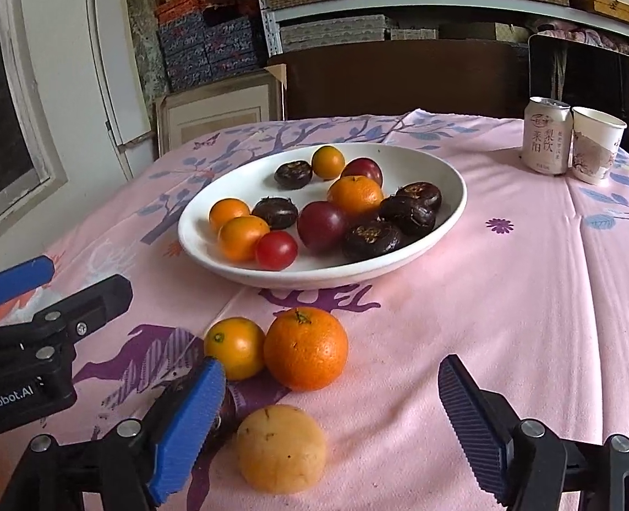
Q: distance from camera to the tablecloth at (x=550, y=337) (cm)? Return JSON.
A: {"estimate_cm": 17}
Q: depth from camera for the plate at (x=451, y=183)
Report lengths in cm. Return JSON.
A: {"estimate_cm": 28}
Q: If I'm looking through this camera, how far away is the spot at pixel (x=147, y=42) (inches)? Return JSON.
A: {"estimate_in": 48}
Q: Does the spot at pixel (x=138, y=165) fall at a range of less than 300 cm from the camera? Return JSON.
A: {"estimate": true}
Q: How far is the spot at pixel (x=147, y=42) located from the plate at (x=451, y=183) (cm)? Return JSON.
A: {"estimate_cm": 163}
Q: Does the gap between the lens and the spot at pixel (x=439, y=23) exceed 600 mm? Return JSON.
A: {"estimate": true}
